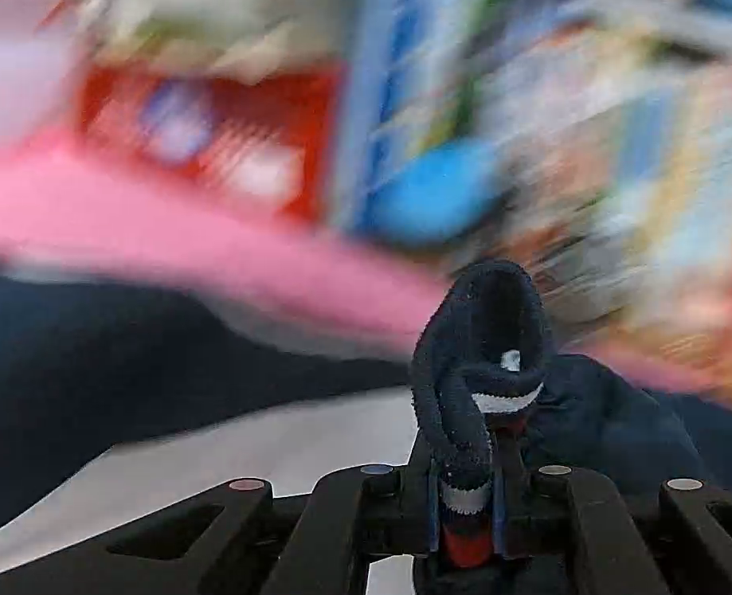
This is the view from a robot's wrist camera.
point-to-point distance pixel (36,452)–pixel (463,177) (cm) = 32.2
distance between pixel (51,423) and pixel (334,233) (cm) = 31.9
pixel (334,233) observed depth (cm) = 49.5
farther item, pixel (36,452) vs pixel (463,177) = pixel (463,177)
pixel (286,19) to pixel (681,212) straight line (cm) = 32.9
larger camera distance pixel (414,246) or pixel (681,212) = pixel (414,246)
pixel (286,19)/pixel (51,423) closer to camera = pixel (51,423)
